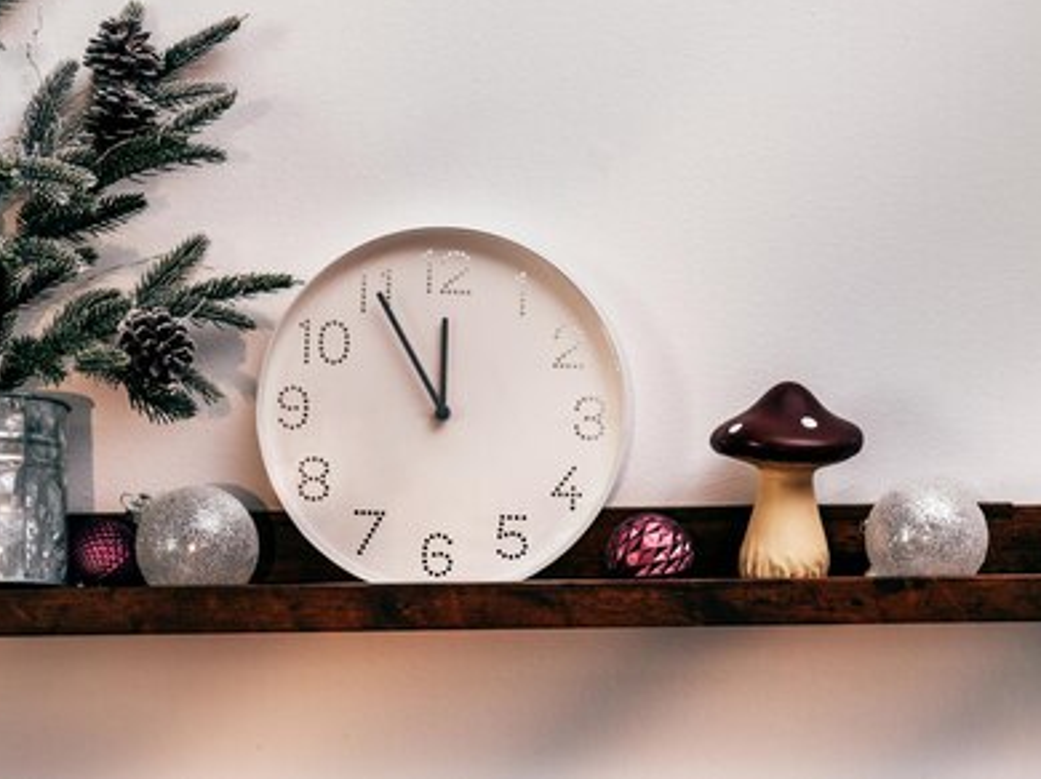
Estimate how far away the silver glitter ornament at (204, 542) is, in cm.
179.0
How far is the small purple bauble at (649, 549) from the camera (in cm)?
181.7
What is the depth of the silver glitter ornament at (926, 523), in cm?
177.2
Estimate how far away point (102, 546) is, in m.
1.833
